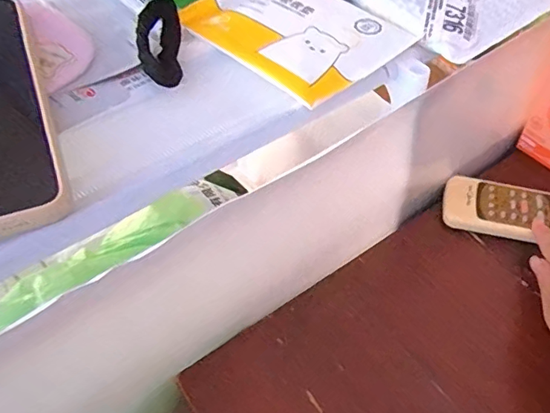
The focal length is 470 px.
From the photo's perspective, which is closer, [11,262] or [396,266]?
[11,262]

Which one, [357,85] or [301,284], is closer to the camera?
[357,85]

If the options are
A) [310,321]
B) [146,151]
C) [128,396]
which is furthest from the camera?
[310,321]

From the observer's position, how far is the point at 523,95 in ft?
1.292

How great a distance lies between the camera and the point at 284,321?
34.5 cm

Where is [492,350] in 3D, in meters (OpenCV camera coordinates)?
(0.164, 0.109, 0.326)

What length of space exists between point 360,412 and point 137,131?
0.218 meters

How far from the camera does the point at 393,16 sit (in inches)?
12.57

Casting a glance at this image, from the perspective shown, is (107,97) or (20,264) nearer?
(20,264)

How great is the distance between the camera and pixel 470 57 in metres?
0.287

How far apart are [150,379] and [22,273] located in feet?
0.389

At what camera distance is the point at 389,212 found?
377mm

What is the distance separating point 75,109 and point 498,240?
0.318 metres

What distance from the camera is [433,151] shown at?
1.226 feet

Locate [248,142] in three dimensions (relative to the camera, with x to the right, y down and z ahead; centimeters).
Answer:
(-1.1, -3.4, 26.5)

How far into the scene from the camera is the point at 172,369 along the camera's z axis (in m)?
0.321

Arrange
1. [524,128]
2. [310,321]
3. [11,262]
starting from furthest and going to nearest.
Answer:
1. [524,128]
2. [310,321]
3. [11,262]

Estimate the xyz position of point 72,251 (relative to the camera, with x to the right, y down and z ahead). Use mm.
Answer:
(-88, 21, 237)

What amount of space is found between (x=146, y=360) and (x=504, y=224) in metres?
0.286

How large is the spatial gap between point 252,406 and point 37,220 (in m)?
0.171

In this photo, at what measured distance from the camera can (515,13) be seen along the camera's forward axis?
31.2 cm

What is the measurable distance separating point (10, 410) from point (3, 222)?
0.096 m

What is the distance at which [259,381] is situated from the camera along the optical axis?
0.317m
